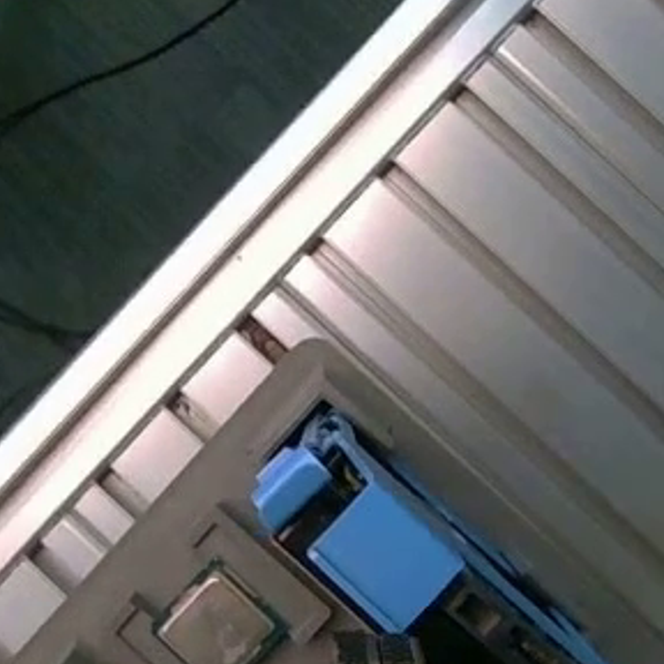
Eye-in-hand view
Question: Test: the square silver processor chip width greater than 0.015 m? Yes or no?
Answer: yes

